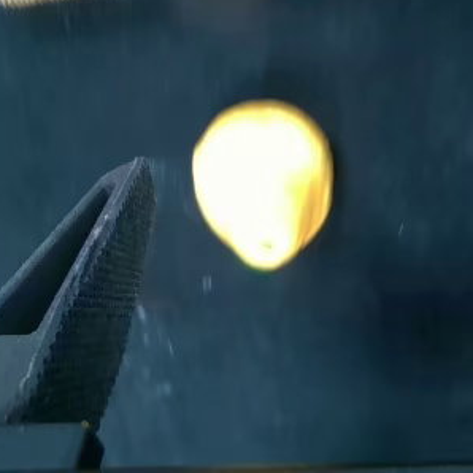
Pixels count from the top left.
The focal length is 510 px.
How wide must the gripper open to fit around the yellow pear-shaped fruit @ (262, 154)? 7.0 centimeters
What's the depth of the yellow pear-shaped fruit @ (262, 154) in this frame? 22.0 centimeters
